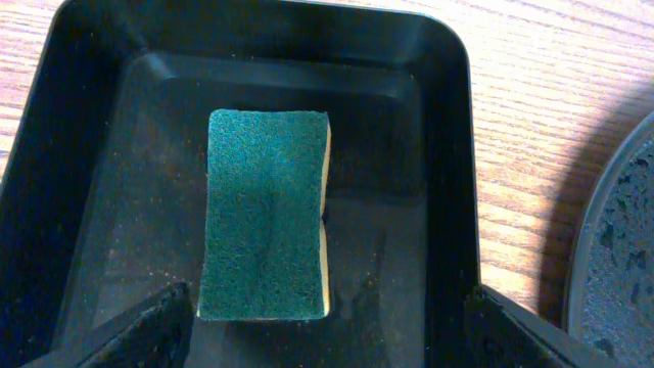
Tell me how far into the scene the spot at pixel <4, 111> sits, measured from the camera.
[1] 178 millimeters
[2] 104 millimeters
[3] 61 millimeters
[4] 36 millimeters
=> 1
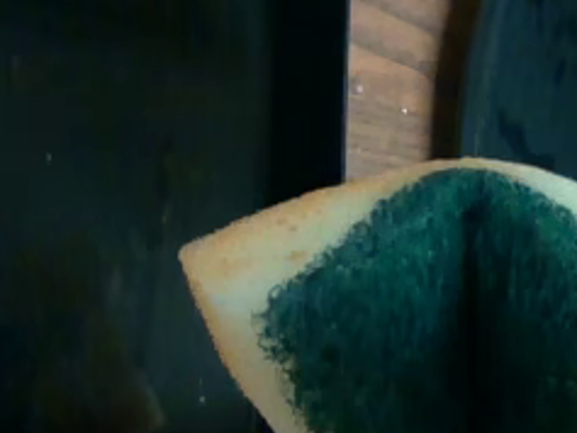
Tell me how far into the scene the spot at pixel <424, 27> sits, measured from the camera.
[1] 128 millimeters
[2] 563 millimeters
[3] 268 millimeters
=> 3
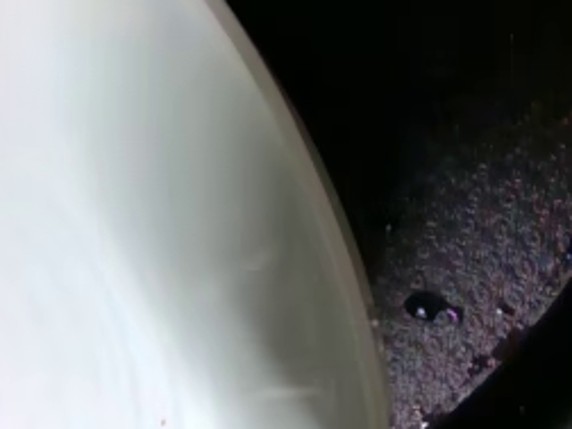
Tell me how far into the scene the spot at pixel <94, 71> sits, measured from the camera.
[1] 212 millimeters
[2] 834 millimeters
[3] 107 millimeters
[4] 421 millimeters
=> 3
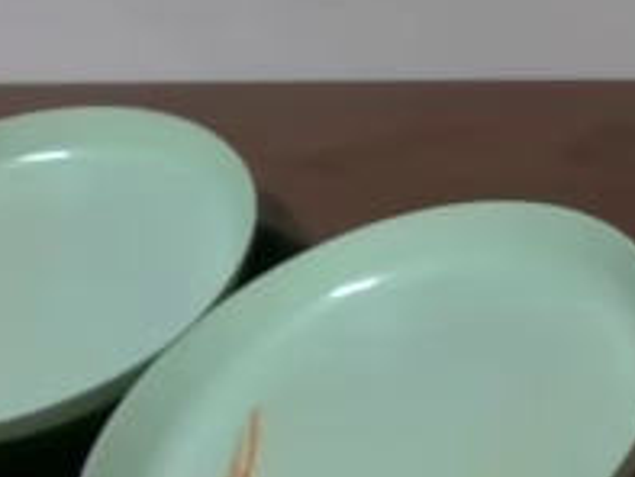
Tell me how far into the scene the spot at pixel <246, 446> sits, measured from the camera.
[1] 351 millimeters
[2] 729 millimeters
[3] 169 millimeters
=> 1
